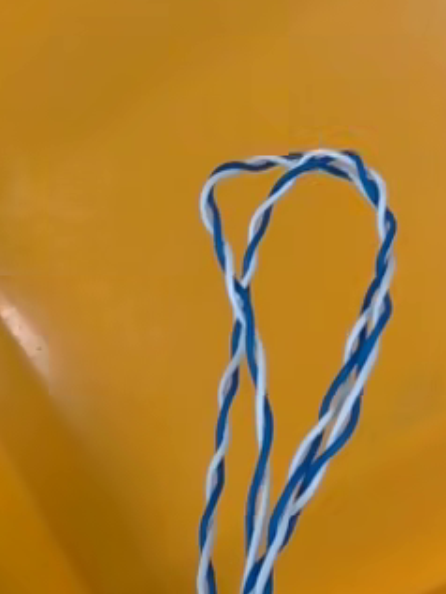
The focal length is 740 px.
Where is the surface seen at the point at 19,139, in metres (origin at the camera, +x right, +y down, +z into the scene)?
(-0.069, -0.053, 0.263)

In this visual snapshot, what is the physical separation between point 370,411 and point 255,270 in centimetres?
6.2

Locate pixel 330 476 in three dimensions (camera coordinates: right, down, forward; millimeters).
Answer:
(38, 63, 254)

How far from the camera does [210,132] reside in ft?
0.84

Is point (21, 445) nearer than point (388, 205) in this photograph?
No

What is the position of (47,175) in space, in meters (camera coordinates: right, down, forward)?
(-0.060, -0.041, 0.263)

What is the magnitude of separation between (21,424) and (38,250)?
0.06m

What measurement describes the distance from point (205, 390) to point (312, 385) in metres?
0.04

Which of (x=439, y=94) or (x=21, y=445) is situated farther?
(x=21, y=445)

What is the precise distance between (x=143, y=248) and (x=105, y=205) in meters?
0.02

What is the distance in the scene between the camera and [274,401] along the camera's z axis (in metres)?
0.26

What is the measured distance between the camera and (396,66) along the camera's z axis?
246 millimetres

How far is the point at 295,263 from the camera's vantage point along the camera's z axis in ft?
0.83

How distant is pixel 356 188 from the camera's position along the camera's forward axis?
0.25m

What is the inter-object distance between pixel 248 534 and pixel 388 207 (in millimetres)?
123

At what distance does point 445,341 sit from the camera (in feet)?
0.81

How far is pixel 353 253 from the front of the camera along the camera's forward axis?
250mm

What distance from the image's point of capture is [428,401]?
0.815 feet

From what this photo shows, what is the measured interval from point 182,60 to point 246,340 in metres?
0.09

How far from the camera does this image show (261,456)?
25.6 centimetres
